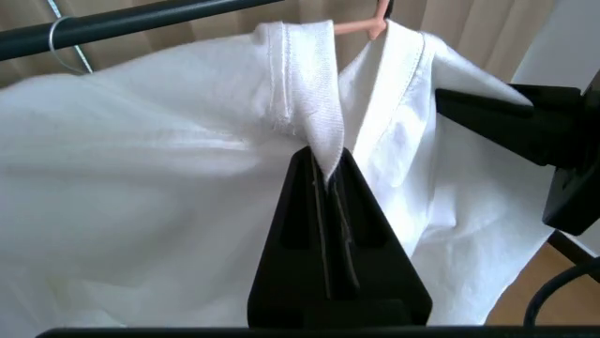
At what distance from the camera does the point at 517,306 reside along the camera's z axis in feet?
3.819

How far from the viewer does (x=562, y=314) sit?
44.61 inches

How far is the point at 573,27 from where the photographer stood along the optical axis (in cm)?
73.3

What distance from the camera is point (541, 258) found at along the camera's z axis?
1289 millimetres

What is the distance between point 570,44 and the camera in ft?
2.462

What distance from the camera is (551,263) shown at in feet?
4.174
